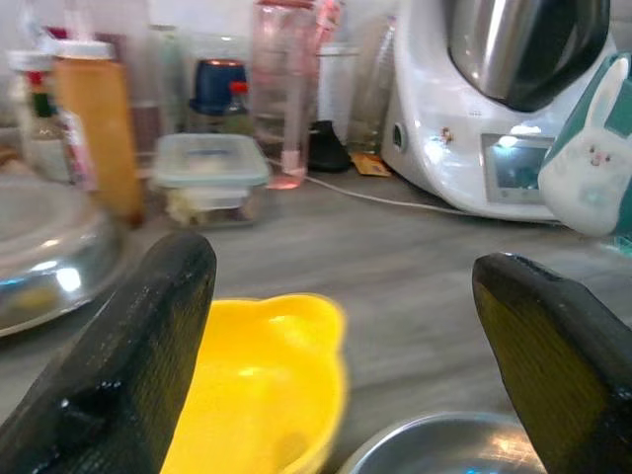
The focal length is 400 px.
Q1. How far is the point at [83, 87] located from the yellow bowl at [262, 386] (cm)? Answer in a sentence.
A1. I get 27.8 centimetres.

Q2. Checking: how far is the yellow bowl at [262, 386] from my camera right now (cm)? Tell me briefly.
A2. 22.1 centimetres from the camera.

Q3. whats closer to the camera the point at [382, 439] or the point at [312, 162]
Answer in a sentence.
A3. I'd say the point at [382, 439].

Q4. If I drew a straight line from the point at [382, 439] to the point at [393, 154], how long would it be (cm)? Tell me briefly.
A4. Estimated: 45.1 centimetres.

